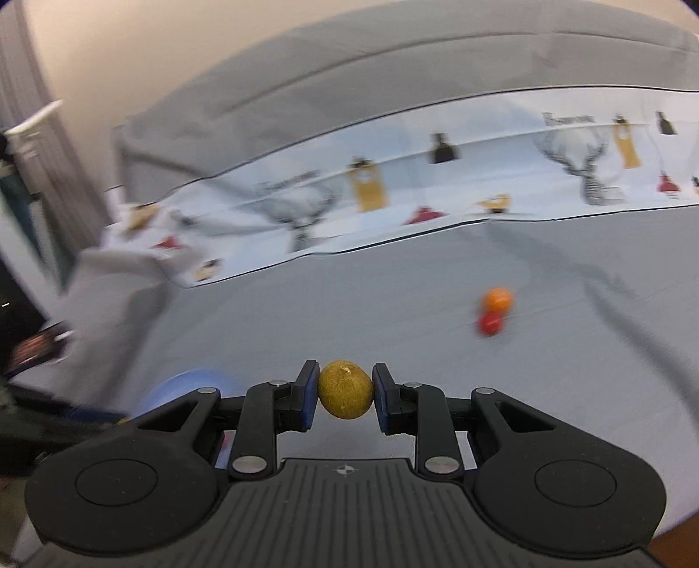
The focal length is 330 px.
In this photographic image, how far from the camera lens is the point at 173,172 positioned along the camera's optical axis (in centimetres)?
63.5

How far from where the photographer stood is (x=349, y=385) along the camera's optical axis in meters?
0.12

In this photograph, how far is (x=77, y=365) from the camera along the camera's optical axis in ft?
1.22

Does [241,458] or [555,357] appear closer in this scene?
[241,458]

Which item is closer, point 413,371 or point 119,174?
point 413,371

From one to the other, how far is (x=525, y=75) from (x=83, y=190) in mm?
1293

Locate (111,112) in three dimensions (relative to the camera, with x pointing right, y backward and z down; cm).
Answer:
(-73.9, -70.3, -56.2)

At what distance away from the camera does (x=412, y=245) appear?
53.2cm

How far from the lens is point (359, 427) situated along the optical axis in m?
0.33

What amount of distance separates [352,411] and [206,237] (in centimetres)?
69.0

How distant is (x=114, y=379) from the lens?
437 mm

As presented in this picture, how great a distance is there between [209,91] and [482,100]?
553 mm

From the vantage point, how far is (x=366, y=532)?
4.0cm

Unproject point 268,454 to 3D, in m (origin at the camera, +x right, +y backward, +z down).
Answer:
(-0.016, -0.061, 0.034)

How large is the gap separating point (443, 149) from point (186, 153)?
1.779 ft

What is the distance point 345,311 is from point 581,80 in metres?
0.67

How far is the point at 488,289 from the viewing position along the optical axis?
419mm

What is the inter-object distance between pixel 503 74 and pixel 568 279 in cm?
40.3

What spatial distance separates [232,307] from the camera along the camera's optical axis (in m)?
0.56

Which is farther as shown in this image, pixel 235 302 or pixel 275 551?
pixel 235 302

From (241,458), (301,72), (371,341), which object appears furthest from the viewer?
(301,72)

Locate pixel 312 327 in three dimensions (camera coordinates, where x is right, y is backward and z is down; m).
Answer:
(-0.050, -0.467, 0.050)

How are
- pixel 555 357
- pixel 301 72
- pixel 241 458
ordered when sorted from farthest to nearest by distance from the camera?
pixel 301 72 → pixel 555 357 → pixel 241 458
